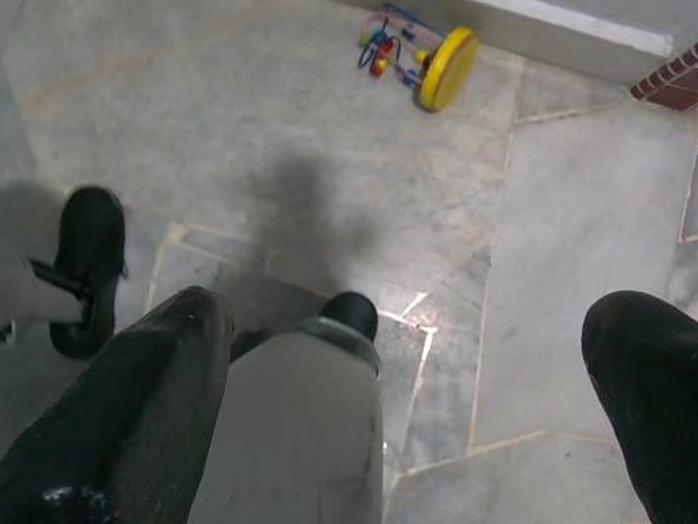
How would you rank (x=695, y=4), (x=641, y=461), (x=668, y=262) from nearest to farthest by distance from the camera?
(x=641, y=461), (x=695, y=4), (x=668, y=262)

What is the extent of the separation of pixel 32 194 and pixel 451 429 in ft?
1.796

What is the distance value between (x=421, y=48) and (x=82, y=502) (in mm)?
609

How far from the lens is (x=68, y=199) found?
2.024ft

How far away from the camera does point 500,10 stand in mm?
547

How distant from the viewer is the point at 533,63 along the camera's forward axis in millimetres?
611

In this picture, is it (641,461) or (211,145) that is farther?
(211,145)

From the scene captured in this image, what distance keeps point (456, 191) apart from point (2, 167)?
519 mm

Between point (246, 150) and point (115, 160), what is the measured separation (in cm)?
15.1

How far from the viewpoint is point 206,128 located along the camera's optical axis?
2.078ft

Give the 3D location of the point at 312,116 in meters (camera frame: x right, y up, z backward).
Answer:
(-0.041, 0.160, -0.625)

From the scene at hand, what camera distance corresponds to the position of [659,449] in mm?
76

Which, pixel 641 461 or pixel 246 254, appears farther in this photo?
pixel 246 254

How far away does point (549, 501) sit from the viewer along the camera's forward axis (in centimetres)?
61.4

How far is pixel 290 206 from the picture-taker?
628 mm

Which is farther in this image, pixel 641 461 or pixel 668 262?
pixel 668 262

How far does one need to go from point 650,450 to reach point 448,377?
0.553 m

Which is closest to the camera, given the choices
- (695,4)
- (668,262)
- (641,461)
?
(641,461)

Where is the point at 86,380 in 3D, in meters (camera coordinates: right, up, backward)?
(-0.032, -0.014, -0.068)

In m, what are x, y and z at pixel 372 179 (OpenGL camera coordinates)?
(0.025, 0.091, -0.622)

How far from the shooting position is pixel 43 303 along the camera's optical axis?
19.15 inches

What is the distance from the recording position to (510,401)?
614mm

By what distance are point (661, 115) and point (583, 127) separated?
0.086 meters
